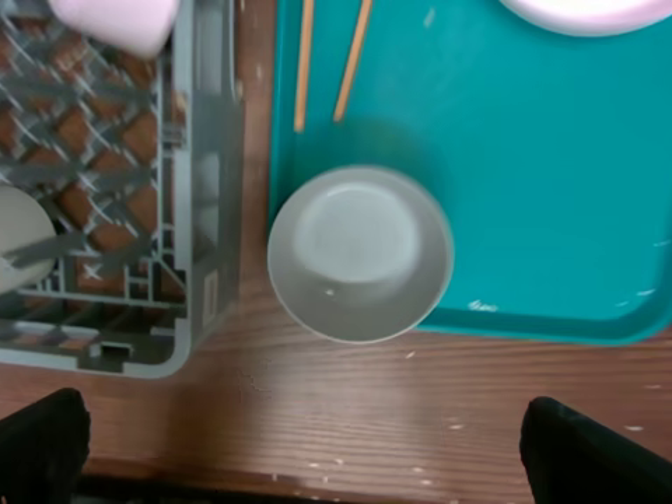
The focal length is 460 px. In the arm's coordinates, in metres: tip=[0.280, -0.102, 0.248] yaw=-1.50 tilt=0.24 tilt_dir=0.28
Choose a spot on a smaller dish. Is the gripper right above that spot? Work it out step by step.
Smaller dish: at (359, 244)
Where the gripper would land: (322, 226)
Error right in the picture: about 0.027 m
Error up in the picture: about -0.014 m
Picture right, in the arm's axes = (cos(yaw), sin(yaw)) = (cos(-1.50), sin(-1.50)) = (0.071, -0.997)
Picture up, in the arm's axes = (-sin(yaw), cos(yaw)) = (0.997, 0.071)
Move = error right * picture right + error up * picture up = 0.027 * (0.071, -0.997) + (-0.014) * (0.997, 0.071) = (-0.012, -0.028) m
New position = tip + move = (0.280, -0.102) + (-0.012, -0.028) = (0.268, -0.130) m
Length of the move = sqrt((-0.012)^2 + (-0.028)^2) = 0.030 m
Lined up (within 0.02 m)? 0.030 >= 0.02, so no
